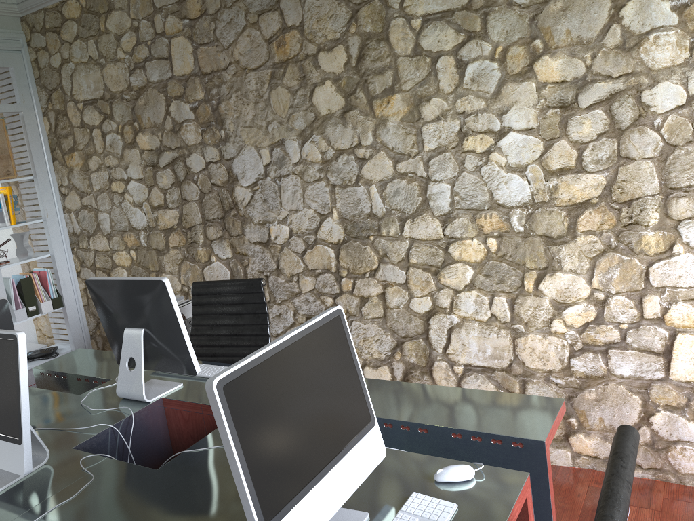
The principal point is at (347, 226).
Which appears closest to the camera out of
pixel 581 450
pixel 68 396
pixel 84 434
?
pixel 84 434

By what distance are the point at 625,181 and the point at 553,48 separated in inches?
24.2

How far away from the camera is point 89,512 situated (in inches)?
64.7

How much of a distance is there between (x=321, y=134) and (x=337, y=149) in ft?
0.39

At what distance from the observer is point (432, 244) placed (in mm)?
2916

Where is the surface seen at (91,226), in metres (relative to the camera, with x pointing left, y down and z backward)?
(1.82, 0.00, -4.26)

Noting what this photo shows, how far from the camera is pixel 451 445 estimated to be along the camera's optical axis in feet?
6.00

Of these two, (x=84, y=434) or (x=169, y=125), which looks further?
(x=169, y=125)

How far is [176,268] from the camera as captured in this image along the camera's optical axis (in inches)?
153

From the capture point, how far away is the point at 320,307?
11.0 feet

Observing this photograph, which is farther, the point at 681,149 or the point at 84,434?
the point at 681,149

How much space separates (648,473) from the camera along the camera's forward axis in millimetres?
2601

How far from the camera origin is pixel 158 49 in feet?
11.8

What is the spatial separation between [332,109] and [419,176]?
579mm

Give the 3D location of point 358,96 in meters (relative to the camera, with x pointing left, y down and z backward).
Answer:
(-0.06, -0.64, -2.95)

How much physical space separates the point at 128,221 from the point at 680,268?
3267 mm

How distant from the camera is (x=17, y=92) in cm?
416

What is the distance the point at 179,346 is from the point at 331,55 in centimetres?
158

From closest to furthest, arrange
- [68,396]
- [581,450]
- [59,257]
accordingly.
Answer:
[68,396] → [581,450] → [59,257]

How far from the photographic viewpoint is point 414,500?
1.46m

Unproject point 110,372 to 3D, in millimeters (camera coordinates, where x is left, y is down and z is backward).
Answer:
(1088, 670, -2757)

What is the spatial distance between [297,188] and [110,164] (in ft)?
5.03

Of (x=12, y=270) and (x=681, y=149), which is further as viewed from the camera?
(x=12, y=270)
